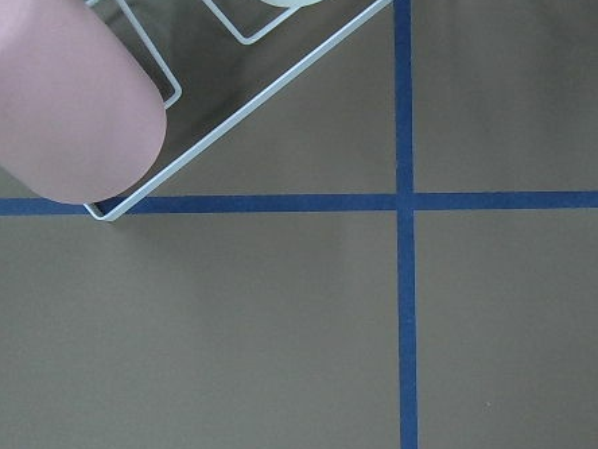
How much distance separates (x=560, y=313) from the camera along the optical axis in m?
0.347

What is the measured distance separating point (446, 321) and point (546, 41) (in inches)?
6.77

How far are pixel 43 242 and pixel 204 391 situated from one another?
126 mm

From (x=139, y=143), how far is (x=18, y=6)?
84 mm

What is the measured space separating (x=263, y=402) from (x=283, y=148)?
14.5cm

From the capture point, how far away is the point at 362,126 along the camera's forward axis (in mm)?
361

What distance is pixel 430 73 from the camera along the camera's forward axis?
1.181ft

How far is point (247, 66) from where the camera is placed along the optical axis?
0.368m

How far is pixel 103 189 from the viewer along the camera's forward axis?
288 millimetres

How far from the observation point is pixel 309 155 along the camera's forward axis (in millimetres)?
363

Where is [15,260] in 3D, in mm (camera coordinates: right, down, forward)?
(-162, 21, 372)

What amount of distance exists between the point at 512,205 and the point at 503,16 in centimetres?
11.0

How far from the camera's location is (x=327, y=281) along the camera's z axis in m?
0.358

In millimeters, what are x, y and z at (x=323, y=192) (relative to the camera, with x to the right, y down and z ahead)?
(14, -19, 361)

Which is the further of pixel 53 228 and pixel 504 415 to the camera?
pixel 53 228

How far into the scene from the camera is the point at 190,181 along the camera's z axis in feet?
1.204

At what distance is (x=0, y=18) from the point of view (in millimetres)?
212

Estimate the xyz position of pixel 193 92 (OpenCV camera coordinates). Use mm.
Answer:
(-61, -76, 369)

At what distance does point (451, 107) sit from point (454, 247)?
8.1 cm
